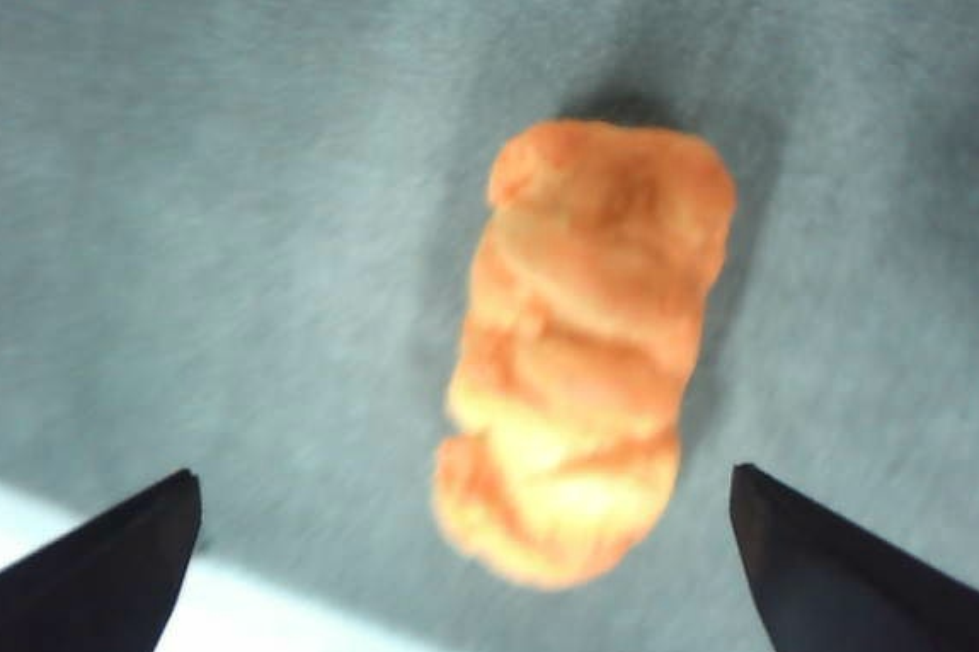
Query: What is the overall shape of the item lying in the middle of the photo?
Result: Oblong with rounded, lumpy edges
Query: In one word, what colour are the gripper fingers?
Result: Black
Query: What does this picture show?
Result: An orange-brown item that looks like a braided bread loaf lies on a grey surface, with two dark gripper fingers at the bottom corners.
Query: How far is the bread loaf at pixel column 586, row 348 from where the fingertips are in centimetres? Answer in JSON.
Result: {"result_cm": 5}
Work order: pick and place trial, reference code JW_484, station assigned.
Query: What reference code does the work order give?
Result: The work order gives the reference code JW_484.
